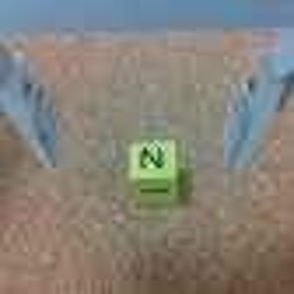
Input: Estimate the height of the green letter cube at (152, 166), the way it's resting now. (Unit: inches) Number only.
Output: 1.4
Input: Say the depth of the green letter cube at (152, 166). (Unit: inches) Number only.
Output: 10.5
